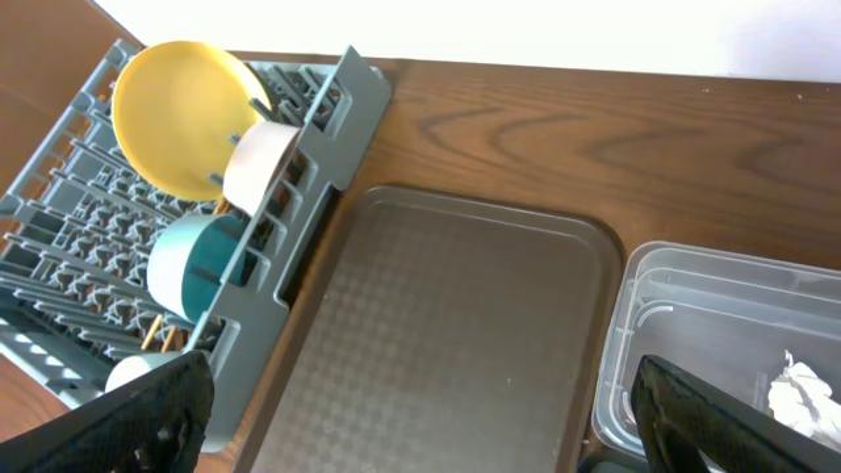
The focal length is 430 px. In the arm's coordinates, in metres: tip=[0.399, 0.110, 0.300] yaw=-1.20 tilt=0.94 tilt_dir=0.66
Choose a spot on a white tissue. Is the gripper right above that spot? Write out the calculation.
White tissue: at (802, 405)
Spot straight below the gripper: (548, 430)
Offset right in the picture ≈ 0.170 m
Offset up in the picture ≈ 0.015 m
Picture right, in the arm's axes = (cos(yaw), sin(yaw)) = (cos(-1.20), sin(-1.20)) = (0.362, -0.932)
Picture up, in the arm's axes = (-sin(yaw), cos(yaw)) = (0.932, 0.362)
Move = offset right · picture right + offset up · picture up = 0.170 · (0.362, -0.932) + 0.015 · (0.932, 0.362) = (0.076, -0.153) m
Target = tip + move = (0.399, 0.110) + (0.076, -0.153) = (0.475, -0.043) m
Length of the move = √(0.076² + (-0.153)²) = 0.171 m
Lined up (within 0.02 m)? 0.171 ≥ 0.02, so no
